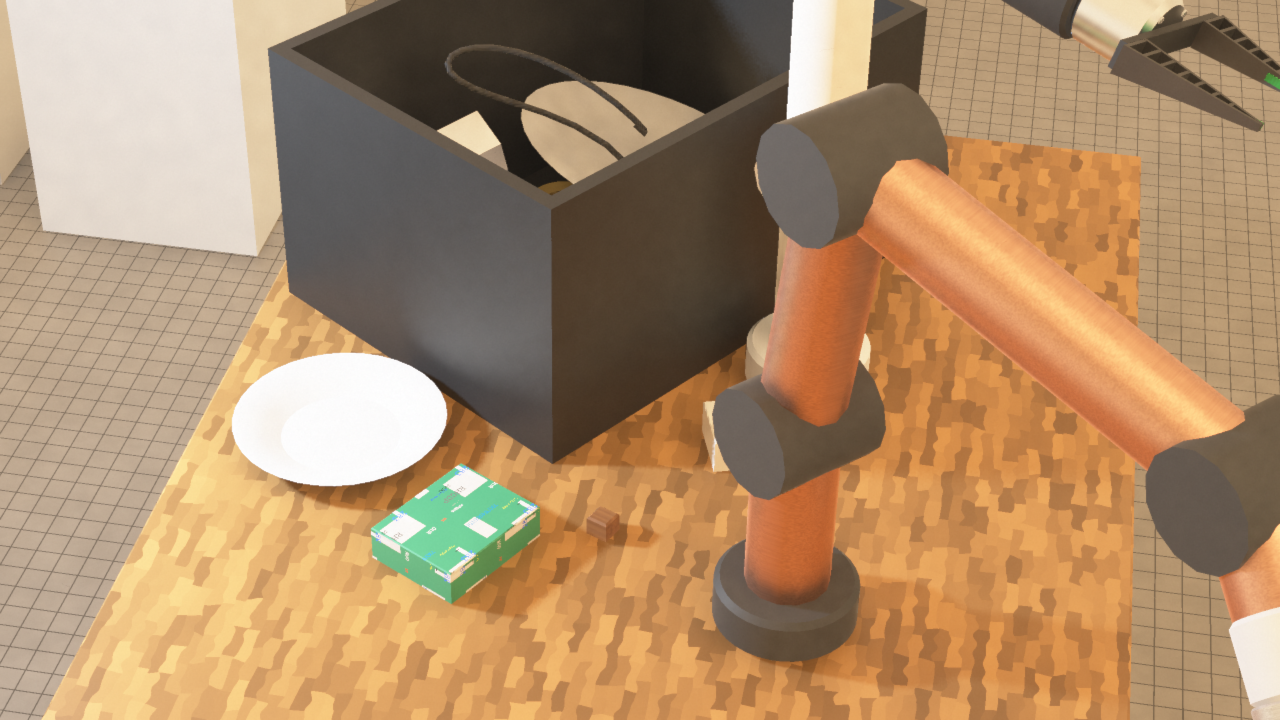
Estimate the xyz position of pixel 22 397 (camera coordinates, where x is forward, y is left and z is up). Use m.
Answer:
(2.894, 0.758, -0.046)

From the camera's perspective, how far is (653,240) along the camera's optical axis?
1672mm

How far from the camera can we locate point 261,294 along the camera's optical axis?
307.6 cm

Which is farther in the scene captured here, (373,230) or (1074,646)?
(373,230)

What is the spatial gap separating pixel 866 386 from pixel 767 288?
0.36 m

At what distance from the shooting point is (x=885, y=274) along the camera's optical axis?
1.90 metres

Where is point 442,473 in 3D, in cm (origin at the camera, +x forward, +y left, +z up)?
(169.2, 14.2, -8.1)

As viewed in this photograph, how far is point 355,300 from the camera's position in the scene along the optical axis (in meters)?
1.80

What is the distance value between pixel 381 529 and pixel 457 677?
0.13 m

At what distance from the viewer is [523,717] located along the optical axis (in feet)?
4.92

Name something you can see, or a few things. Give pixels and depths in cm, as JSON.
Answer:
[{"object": "plate", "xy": [339, 419], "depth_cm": 173.3}, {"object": "block", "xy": [603, 523], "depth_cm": 162.7}]

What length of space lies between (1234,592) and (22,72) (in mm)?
2156

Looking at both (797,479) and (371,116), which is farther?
(371,116)

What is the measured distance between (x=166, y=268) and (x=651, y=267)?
5.150ft

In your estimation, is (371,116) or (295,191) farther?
(295,191)

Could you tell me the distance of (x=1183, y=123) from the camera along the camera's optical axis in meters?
3.46

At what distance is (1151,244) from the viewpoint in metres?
3.21

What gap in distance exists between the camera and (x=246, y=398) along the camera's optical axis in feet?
5.67
